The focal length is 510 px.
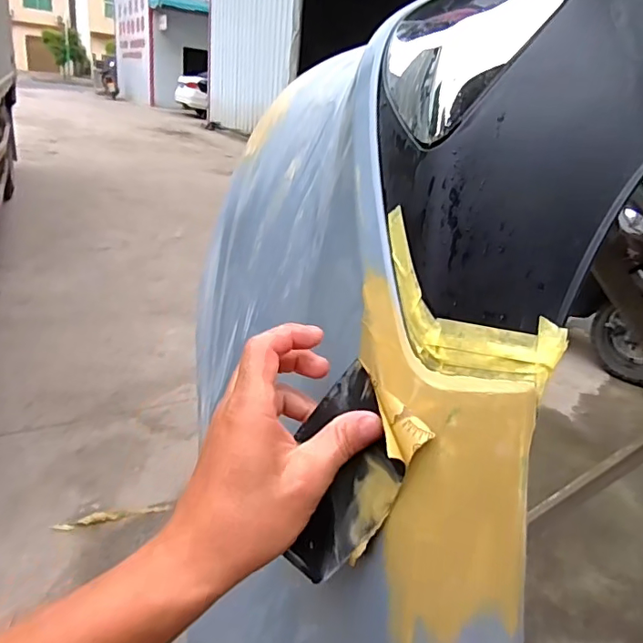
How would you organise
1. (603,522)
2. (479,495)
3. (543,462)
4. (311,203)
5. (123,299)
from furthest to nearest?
1. (123,299)
2. (543,462)
3. (603,522)
4. (311,203)
5. (479,495)

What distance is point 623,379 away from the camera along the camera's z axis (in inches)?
77.62

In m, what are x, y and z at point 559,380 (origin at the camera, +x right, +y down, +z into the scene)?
(1.005, 0.243, 2.141)

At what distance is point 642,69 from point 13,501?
1378mm

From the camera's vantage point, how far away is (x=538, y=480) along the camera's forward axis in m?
1.587

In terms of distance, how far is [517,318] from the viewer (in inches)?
11.07

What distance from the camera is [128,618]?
0.795ft

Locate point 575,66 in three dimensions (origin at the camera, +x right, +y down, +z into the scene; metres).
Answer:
(0.152, -0.153, 0.290)

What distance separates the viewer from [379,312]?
0.306 metres

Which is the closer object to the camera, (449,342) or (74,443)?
(449,342)

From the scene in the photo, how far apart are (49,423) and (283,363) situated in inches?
55.33

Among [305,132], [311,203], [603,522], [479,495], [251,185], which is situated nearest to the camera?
[479,495]

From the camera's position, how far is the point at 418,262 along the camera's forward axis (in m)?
0.290

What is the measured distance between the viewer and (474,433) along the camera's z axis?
274 millimetres

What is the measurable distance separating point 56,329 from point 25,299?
1.187 ft

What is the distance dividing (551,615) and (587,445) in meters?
0.619

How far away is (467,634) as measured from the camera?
0.279 metres

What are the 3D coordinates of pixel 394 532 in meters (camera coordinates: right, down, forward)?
(0.040, 0.114, 0.287)

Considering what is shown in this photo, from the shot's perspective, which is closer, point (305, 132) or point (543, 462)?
point (305, 132)

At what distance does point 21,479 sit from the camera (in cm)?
127.2

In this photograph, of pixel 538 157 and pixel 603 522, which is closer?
pixel 538 157

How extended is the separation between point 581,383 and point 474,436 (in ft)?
6.609

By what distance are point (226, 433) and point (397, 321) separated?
113mm
